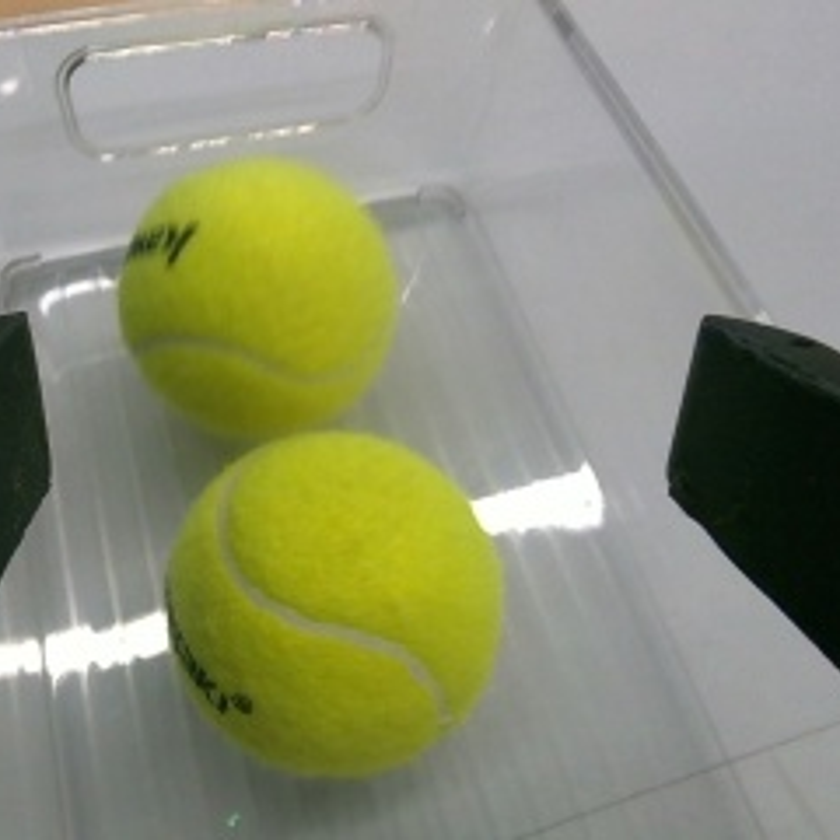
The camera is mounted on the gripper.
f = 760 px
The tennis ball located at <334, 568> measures 6 cm across.
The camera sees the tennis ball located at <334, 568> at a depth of 14 cm.
